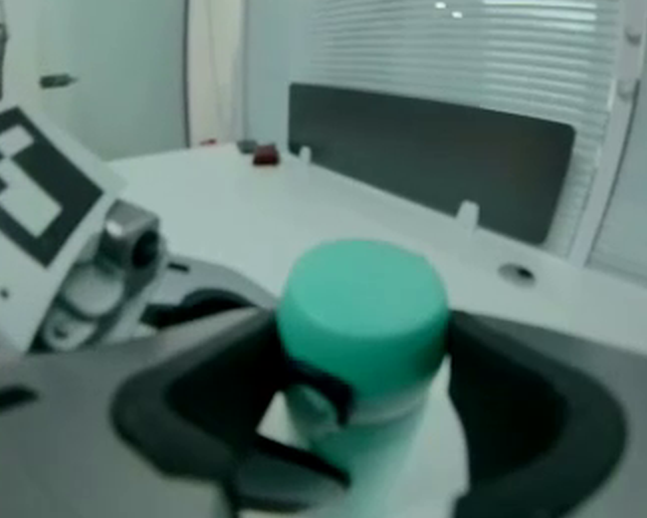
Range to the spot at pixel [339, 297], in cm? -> 9.2 cm
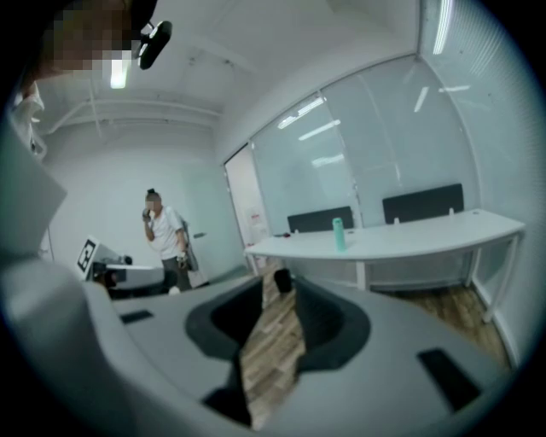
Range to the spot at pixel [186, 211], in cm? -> 203.9 cm
